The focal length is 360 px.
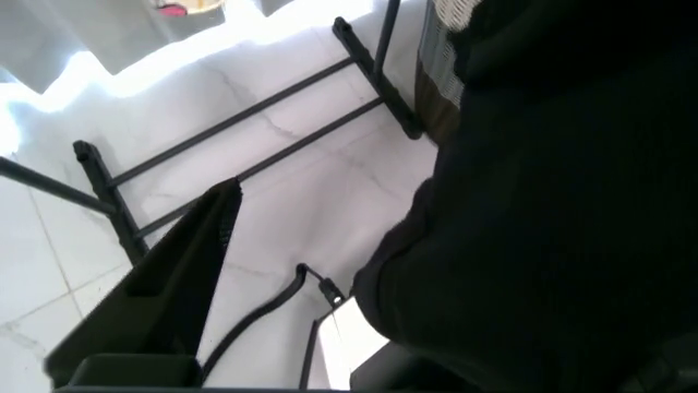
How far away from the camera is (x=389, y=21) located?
725mm

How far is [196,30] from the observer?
90.8cm

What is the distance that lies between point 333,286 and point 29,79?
33.29 inches

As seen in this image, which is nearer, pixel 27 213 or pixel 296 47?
pixel 27 213

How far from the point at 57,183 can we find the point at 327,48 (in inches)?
27.10

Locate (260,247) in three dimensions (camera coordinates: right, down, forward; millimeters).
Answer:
(-193, 108, 807)

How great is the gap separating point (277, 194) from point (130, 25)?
0.529m

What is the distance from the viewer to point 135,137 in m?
0.837

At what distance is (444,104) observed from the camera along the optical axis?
77.1 centimetres

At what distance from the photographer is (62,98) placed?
0.824 meters

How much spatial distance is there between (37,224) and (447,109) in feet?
3.037

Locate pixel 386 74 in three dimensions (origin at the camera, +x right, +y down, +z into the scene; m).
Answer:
(0.113, -0.339, 0.962)

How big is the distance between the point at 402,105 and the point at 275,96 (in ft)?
1.073

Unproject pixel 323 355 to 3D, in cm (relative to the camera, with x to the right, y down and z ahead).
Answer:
(-3.2, 23.1, 52.6)

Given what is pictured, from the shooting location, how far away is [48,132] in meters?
0.805

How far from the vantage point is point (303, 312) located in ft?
2.546

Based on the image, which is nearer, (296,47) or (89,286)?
(89,286)

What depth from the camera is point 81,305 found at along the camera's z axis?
73.5 centimetres

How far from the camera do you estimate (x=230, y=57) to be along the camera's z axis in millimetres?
913

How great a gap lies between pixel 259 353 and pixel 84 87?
74.2 cm
